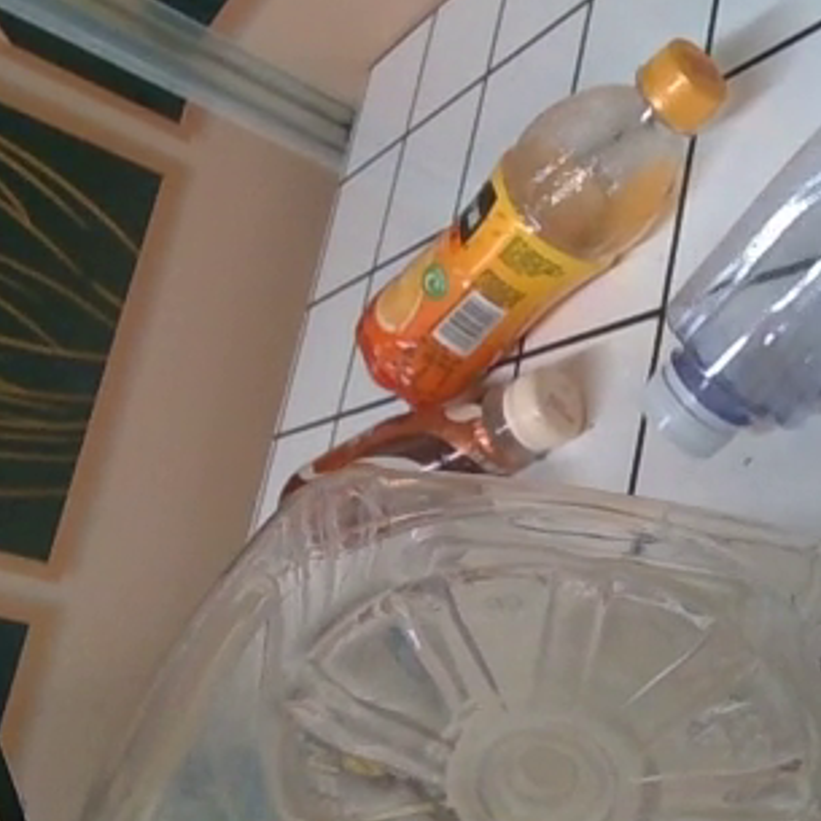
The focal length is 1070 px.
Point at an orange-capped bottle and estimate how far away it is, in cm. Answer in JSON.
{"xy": [590, 179], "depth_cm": 41.5}
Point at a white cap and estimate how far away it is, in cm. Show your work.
Location: (542, 402)
Edge pixels: (510, 427), (580, 392)
Size in pixels = √((580 - 510)² + (427 - 392)²) = 78 px
Physical size ≈ 3.3 cm
Distance = focal length · physical size / size in pixels = 1070 · 3.3 / 78 = 45.3 cm
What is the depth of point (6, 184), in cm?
74.8
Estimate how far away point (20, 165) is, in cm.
75.4
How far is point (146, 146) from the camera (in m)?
0.81
